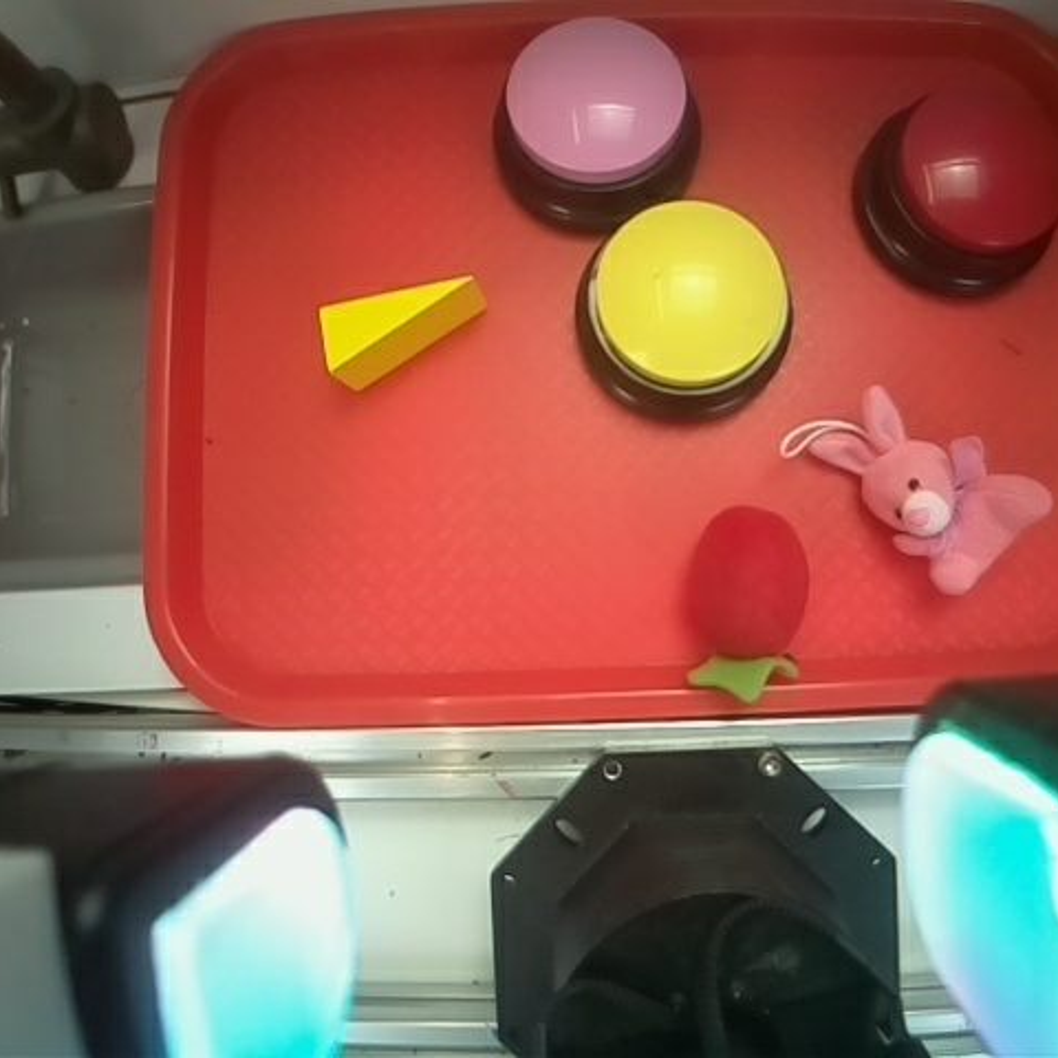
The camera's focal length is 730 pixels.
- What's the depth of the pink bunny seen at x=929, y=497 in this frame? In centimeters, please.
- 26.2 cm.
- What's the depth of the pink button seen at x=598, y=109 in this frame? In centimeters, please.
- 27.0 cm.
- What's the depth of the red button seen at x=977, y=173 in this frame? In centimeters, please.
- 27.5 cm.
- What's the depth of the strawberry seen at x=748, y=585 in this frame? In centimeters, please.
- 25.7 cm.
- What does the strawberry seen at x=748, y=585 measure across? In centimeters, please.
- 4.2 cm.
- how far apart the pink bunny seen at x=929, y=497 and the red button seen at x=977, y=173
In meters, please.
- 0.132 m.
